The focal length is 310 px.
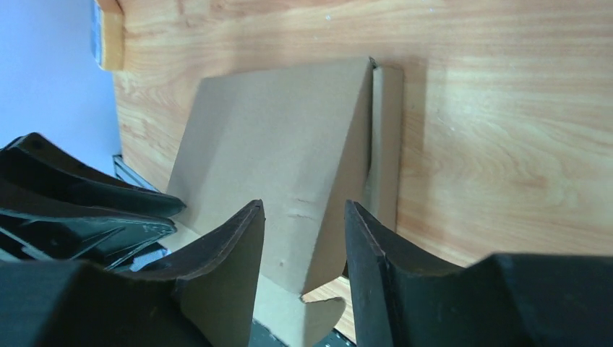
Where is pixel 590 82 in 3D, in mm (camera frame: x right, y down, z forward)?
(120, -37, 128)

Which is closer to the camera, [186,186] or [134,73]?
[186,186]

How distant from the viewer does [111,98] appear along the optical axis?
2.147 ft

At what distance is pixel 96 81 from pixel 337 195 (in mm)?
665

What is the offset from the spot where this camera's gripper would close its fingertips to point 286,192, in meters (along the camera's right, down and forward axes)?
(-0.004, -0.005, 0.041)

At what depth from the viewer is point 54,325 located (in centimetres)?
3.1

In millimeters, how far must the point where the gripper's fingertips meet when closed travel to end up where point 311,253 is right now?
30

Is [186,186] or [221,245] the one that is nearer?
[221,245]

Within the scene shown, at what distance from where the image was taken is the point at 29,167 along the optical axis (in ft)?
0.727

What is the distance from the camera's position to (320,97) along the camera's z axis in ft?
0.641

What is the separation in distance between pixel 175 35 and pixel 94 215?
26.3cm

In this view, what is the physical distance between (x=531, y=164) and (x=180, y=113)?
39.1 centimetres

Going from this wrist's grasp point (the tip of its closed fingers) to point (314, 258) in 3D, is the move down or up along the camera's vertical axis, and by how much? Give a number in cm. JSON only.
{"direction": "down", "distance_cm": 2.8}

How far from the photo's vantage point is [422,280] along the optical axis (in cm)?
4.9

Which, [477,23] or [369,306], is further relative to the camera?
[477,23]

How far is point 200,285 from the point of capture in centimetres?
6.3

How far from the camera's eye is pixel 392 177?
0.193 m

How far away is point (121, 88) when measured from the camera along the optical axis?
0.579 metres

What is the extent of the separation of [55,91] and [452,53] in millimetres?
707

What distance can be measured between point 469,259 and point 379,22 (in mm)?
152

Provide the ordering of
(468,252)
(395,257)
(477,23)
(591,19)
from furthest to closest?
1. (468,252)
2. (477,23)
3. (591,19)
4. (395,257)

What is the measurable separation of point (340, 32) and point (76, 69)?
61.9 cm

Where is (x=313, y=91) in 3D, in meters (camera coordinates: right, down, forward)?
(0.006, -0.052, 0.202)

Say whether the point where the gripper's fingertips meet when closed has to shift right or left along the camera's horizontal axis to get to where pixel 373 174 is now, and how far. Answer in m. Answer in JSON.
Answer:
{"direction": "right", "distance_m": 0.048}

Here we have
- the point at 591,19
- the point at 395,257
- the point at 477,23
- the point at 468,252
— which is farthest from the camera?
the point at 468,252

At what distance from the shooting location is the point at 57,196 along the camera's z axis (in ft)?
0.769

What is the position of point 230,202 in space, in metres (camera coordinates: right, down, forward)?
(-0.052, 0.022, 0.221)
